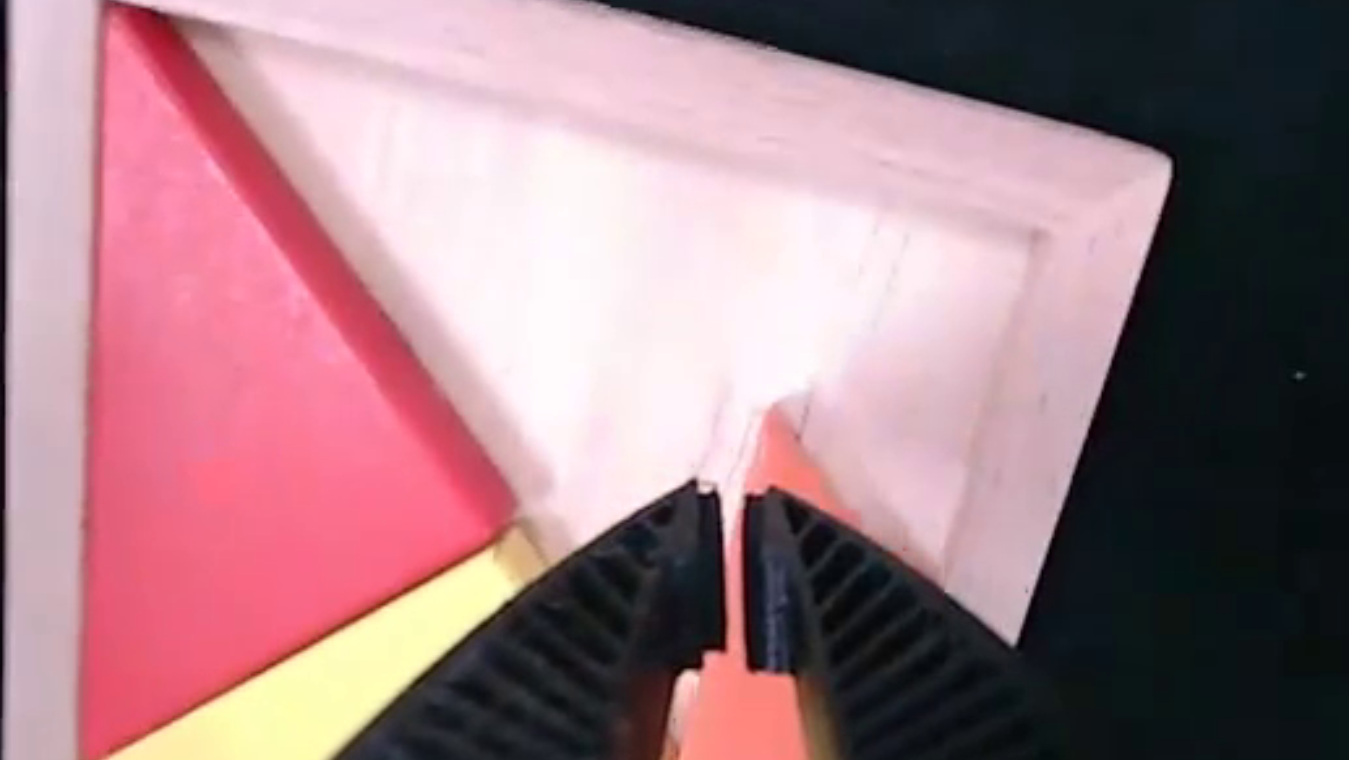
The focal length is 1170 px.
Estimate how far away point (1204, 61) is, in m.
0.127
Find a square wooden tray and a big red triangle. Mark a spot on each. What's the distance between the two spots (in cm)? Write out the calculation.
Square wooden tray: at (614, 48), depth: about 12.7 cm
Big red triangle: at (233, 387), depth: about 13.6 cm
Offset in the image plane: about 5.8 cm
Depth offset = 13.6 - 12.7 = 0.9 cm
Total distance = sqrt(offset in the image plane^2 + depth offset^2) = sqrt(5.8^2 + 0.9^2) = 5.9 cm
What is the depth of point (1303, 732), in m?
0.151
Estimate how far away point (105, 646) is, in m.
0.146
